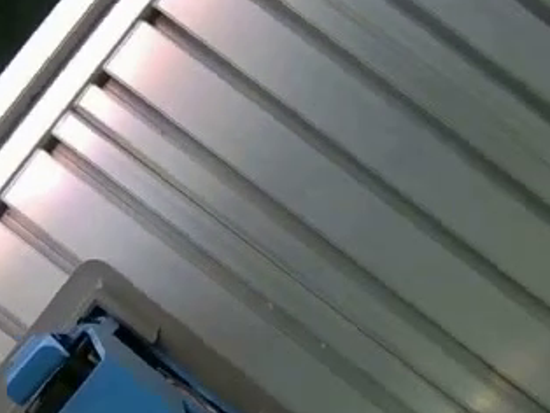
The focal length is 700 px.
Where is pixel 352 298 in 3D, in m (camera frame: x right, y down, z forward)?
(0.036, 0.044, 0.336)

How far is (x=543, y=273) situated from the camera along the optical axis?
13.84 inches

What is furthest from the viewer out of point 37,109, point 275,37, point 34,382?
point 275,37

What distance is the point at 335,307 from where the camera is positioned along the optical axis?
13.19 inches

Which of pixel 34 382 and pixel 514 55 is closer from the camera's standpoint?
pixel 34 382

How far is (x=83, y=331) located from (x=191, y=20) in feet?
0.644

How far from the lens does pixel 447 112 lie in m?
0.352

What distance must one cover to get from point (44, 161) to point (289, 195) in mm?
118

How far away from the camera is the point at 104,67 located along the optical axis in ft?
1.077

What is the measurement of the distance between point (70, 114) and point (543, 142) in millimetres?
228

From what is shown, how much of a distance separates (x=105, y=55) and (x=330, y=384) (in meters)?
0.189

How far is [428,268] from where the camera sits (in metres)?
0.343

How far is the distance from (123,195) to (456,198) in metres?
0.159

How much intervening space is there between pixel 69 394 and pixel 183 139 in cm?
18.7

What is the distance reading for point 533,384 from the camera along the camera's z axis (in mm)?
346

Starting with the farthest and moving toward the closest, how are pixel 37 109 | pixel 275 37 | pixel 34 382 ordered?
pixel 275 37
pixel 37 109
pixel 34 382

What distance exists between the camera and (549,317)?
35.1 cm

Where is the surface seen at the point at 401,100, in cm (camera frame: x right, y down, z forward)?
(5.9, -5.1, 34.9)

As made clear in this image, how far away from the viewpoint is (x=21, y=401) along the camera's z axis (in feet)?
0.505

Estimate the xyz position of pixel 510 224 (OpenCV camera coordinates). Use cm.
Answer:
(11.0, 0.9, 35.1)

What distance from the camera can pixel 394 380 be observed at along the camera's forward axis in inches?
13.21

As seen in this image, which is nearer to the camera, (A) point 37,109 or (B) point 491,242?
(A) point 37,109
